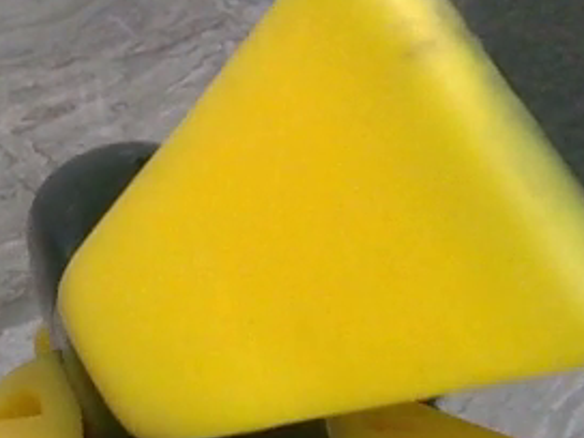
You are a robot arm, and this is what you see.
### Pixel (140, 123): less than 0.3 meters from camera?
No

### Work out how far pixel (209, 340) is from the camera's viewpoint.
0.063 meters

### Which one is more in the foreground, pixel (123, 226) or pixel (50, 363)?
Pixel (123, 226)

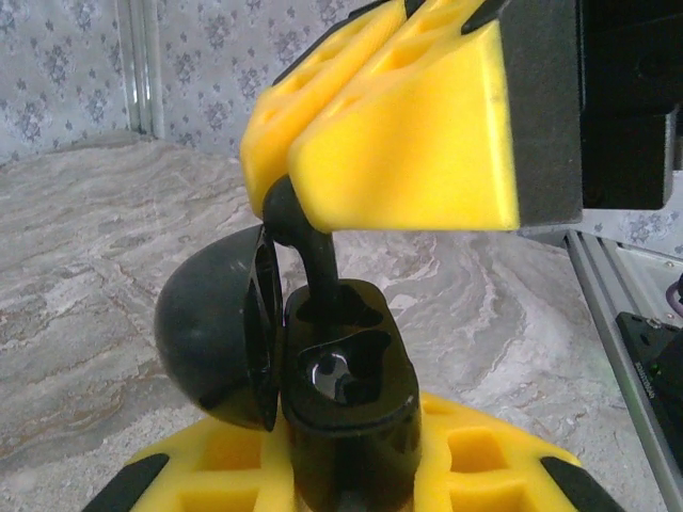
### Pixel (219, 169): less than 1 meter from camera?
Yes

### Work out how far pixel (433, 399) is from the camera's viewpoint.
0.079 meters

### Which one is more in the foreground, pixel (544, 64) or pixel (140, 168)?
Pixel (544, 64)

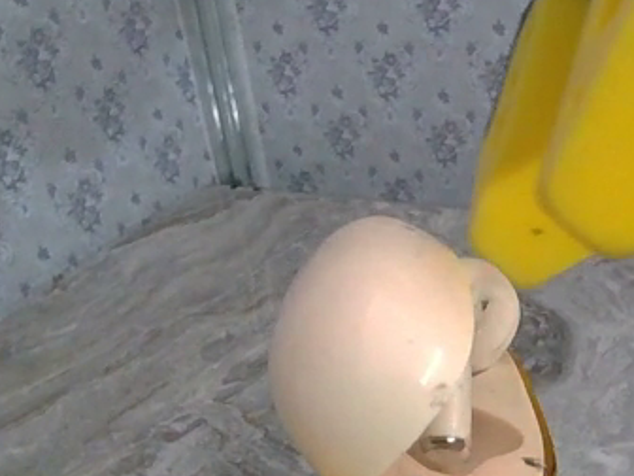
### Pixel (393, 305): less than 0.098 meters from camera?
Yes

### Work out how far pixel (448, 342) is from the camera's viewpoint.
0.068 meters

### Which one is more in the foreground, pixel (519, 206) or pixel (231, 263)?
Pixel (519, 206)

